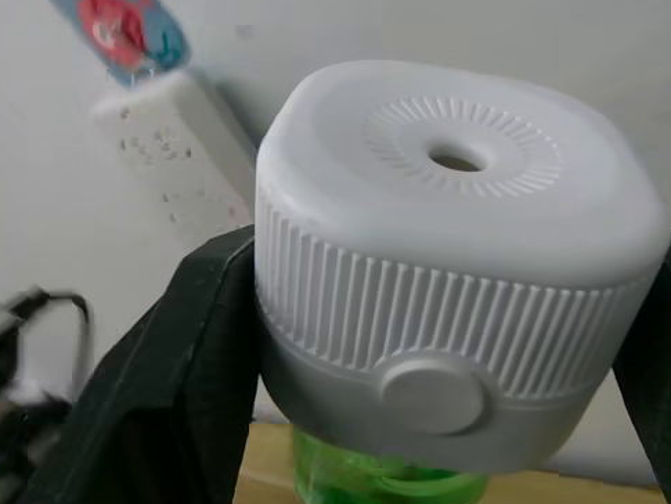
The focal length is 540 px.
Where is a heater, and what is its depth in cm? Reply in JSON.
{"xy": [450, 249], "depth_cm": 6.0}
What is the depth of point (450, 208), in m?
0.064
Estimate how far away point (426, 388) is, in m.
0.067
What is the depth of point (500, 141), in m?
0.085
